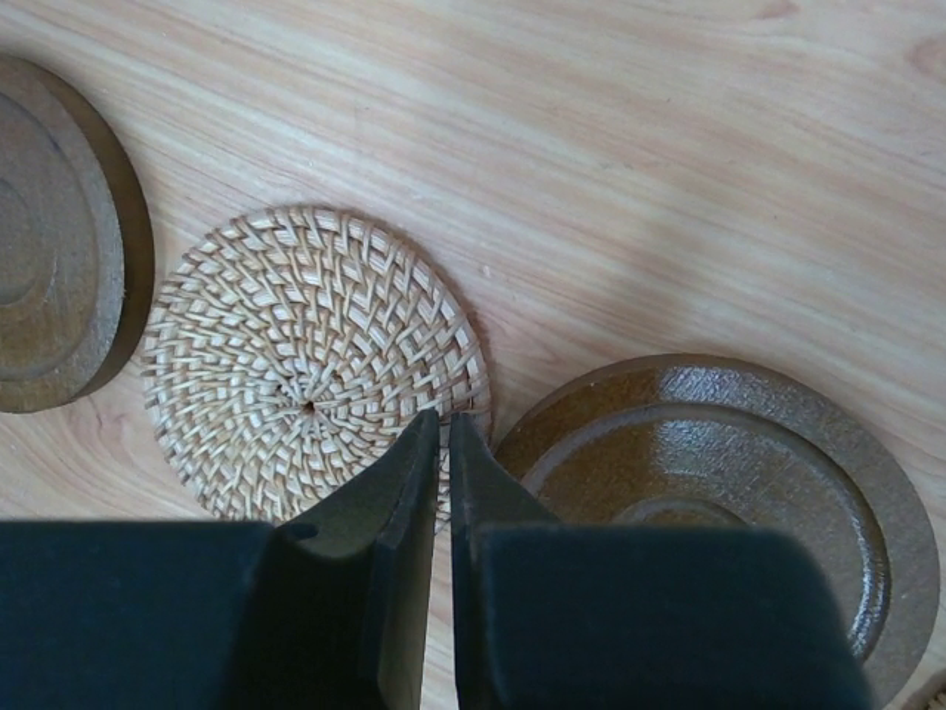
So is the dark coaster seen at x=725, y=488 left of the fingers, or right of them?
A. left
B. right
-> B
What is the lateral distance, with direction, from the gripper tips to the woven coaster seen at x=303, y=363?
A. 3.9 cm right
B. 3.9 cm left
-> B
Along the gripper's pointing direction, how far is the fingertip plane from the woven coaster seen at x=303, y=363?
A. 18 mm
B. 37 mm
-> A
